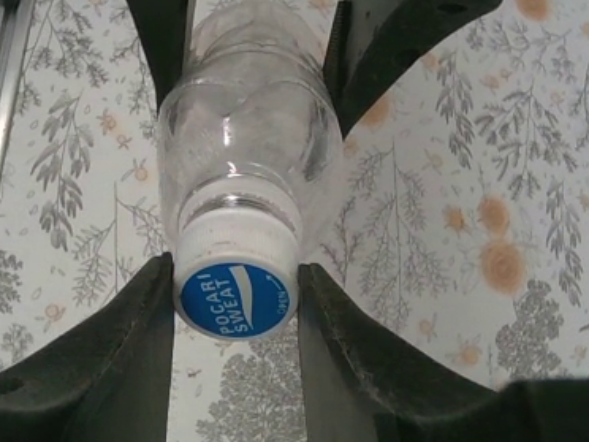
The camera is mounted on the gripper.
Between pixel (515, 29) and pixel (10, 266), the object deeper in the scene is pixel (515, 29).
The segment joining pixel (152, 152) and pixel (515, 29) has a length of 358 mm.
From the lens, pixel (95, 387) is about 74 mm away.
